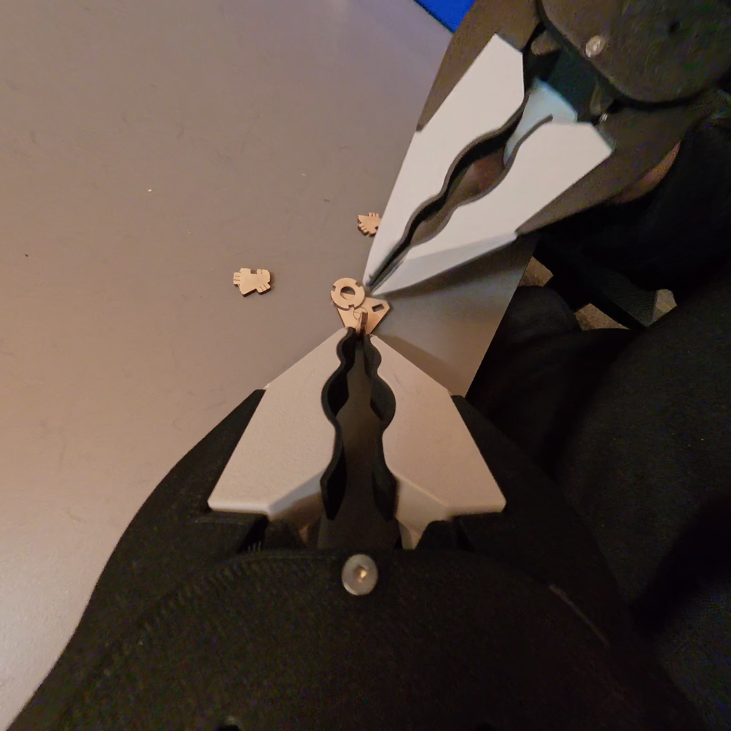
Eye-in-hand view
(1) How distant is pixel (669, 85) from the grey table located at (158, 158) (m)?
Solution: approx. 0.214 m
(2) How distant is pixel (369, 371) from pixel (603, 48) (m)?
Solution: approx. 0.141 m
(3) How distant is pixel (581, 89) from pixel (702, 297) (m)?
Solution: approx. 0.118 m
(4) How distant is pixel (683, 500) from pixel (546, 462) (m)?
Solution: approx. 0.045 m
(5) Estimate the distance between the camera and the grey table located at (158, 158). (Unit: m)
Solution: approx. 0.156 m
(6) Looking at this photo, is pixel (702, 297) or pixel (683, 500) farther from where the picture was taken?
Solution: pixel (702, 297)
